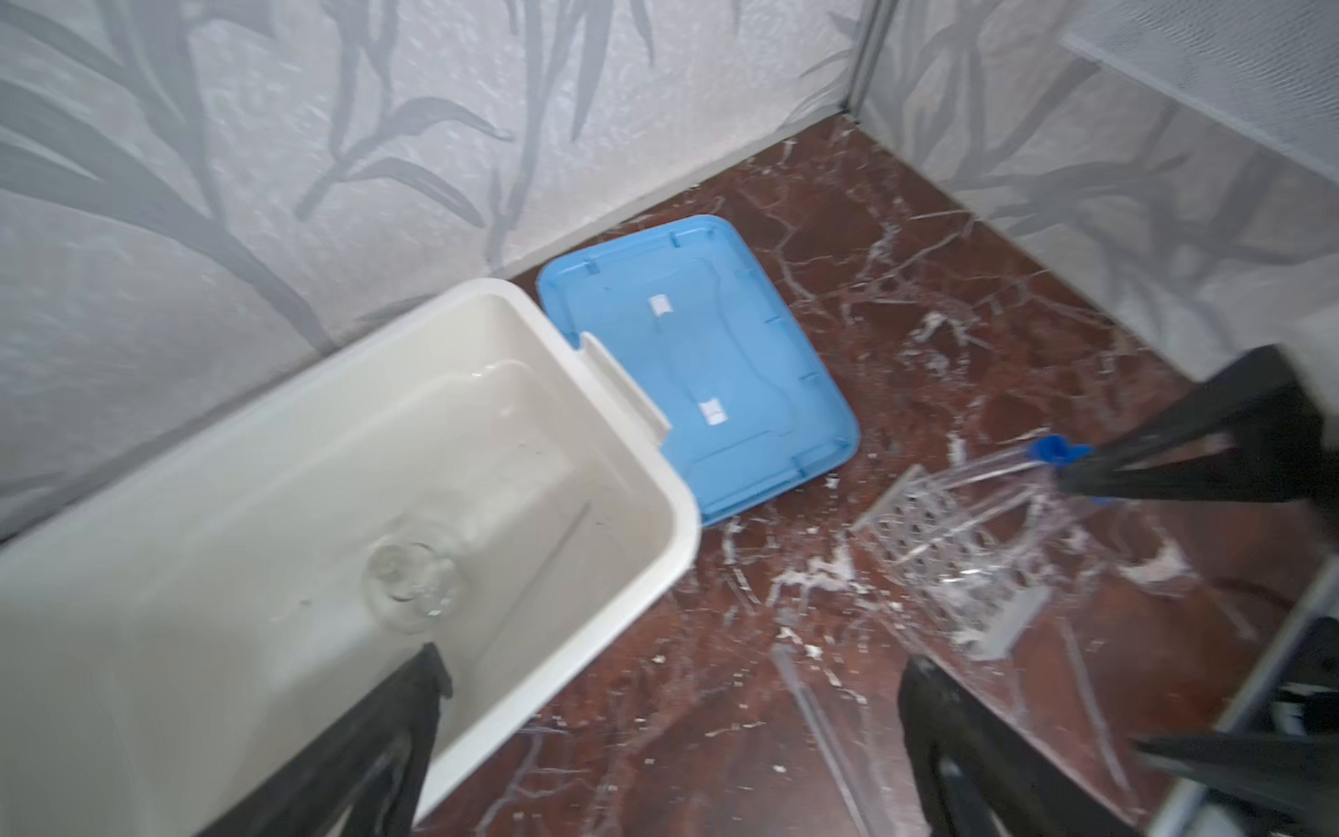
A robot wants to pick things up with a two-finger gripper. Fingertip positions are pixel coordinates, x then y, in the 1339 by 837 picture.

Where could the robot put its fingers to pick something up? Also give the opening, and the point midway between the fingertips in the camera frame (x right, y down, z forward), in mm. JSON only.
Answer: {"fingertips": [[361, 641], [433, 526]], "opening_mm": 87, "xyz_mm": [-206, 118, 360]}

